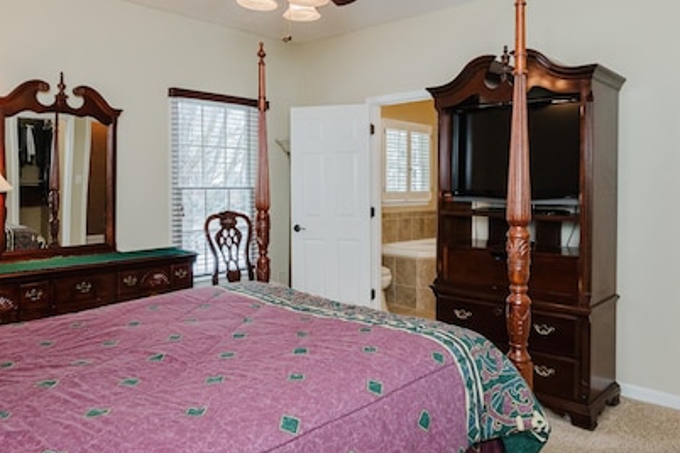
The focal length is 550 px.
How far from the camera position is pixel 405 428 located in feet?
5.16

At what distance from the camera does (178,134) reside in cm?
459

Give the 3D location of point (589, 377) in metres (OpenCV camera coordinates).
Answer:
(1.41, 0.85, 3.08)

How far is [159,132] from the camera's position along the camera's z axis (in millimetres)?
4488

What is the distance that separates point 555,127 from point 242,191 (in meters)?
2.82

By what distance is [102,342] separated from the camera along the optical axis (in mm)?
1941

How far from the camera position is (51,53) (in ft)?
12.7

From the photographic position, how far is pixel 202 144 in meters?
4.75

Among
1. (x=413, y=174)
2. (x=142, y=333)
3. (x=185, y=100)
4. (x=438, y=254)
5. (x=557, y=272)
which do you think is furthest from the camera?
(x=413, y=174)

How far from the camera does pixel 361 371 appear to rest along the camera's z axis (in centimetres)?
162

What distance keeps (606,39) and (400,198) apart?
333 centimetres

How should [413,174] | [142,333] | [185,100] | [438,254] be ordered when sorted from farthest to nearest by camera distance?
[413,174] > [185,100] > [438,254] > [142,333]

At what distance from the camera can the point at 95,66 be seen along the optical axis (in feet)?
13.4

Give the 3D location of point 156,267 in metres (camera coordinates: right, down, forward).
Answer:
(-1.28, 0.28, 3.98)

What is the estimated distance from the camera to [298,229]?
194 inches

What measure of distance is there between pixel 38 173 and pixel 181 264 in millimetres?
1146

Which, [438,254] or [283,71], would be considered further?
[283,71]

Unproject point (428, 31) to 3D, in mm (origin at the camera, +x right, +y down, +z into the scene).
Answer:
(731, -1603, 4354)

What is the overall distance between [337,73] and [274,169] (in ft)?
3.64

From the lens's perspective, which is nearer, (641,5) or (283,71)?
(641,5)

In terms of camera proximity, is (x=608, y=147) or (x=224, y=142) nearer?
(x=608, y=147)

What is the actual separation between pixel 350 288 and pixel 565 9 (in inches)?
108

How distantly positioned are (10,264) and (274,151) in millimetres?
2435
